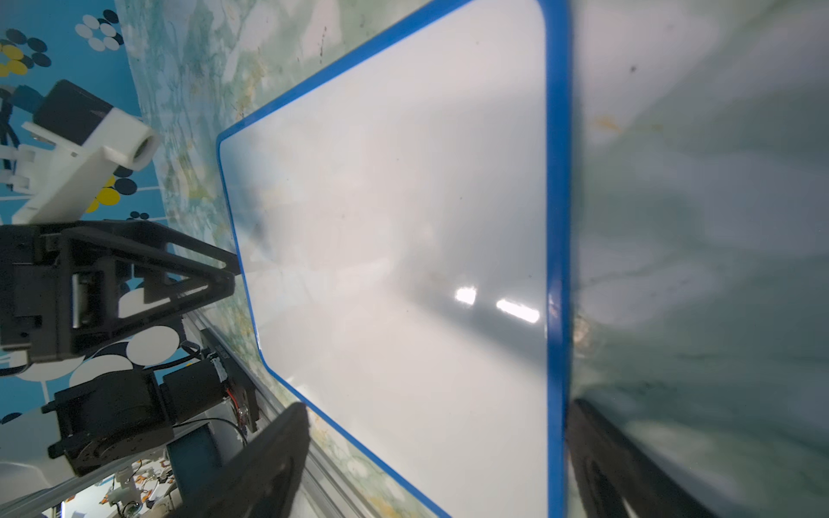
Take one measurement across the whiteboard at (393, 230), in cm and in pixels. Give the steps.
Actual span: about 21.6 cm
Edge pixels: (393, 26), (393, 476)
Apparent span = 476 - 26 = 450 px
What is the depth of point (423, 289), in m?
0.128
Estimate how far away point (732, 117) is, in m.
0.061
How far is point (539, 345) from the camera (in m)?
0.098
